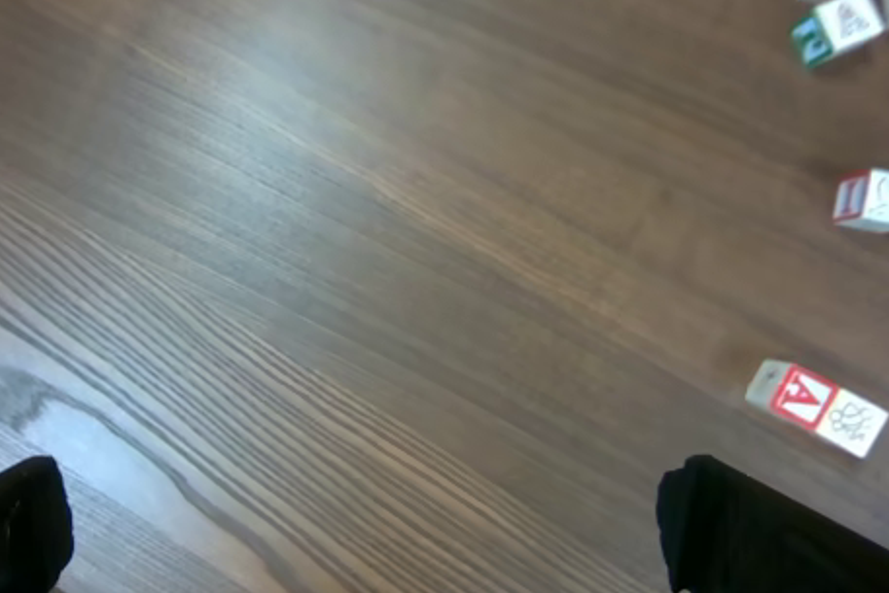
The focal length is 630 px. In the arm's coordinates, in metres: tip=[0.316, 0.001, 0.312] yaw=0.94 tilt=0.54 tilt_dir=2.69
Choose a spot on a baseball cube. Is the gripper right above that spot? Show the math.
Baseball cube: pixel (790, 391)
Spot straight below the gripper: (424, 355)
Gap right in the image ≈ 0.214 m
Gap up in the image ≈ -0.016 m
Image right, in the arm's axes = (cos(yaw), sin(yaw)) = (cos(0.94), sin(0.94)) = (0.590, 0.808)
Image up, in the arm's axes = (-sin(yaw), cos(yaw)) = (-0.808, 0.590)
Move = gap right · image right + gap up · image up = 0.214 · (0.590, 0.808) + (-0.016) · (-0.808, 0.590) = (0.139, 0.163) m
Goal = tip + move = (0.316, 0.001) + (0.139, 0.163) = (0.455, 0.164) m
Length of the move = √(0.139² + 0.163²) = 0.214 m
Lined up (within 0.02 m)? 0.214 ≥ 0.02, so no
